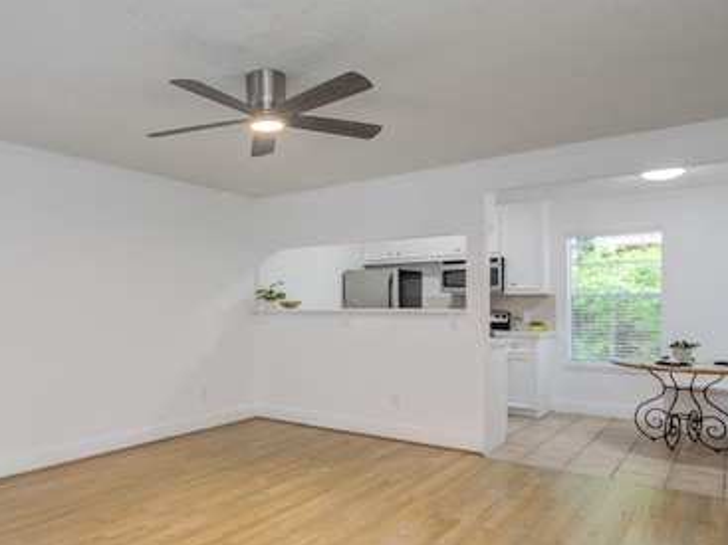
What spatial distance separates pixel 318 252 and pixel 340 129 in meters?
4.09

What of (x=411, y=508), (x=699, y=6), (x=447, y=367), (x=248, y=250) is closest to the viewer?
(x=699, y=6)

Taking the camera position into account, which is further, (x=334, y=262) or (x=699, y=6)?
(x=334, y=262)

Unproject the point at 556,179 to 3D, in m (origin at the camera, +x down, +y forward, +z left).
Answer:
(-0.70, 4.67, -1.43)

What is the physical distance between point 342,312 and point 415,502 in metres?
2.43

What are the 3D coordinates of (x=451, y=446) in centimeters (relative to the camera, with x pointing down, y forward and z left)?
(153, 493, -72)

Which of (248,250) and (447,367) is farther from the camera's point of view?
(248,250)

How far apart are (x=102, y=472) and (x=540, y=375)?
4.87 m

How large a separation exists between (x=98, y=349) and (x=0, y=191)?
4.79 feet

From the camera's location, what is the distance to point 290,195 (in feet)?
19.7

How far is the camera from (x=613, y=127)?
4.15 meters

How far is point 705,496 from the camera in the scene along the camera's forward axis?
3.98 metres

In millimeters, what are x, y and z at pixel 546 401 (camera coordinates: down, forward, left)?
(1527, 6823, -2055)

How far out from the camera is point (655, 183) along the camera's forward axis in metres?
6.15

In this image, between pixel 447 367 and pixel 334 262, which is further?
pixel 334 262

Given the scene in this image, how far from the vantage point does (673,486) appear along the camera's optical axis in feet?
13.7

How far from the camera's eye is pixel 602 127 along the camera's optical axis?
4141 mm

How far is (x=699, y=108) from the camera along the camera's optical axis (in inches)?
150

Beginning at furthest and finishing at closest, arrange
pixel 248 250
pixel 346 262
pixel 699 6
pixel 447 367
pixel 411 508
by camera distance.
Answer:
pixel 346 262 > pixel 248 250 > pixel 447 367 > pixel 411 508 > pixel 699 6

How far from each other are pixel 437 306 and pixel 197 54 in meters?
3.99

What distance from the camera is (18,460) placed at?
3.67 m

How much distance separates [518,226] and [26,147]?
5.33 meters

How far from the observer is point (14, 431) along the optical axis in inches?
145
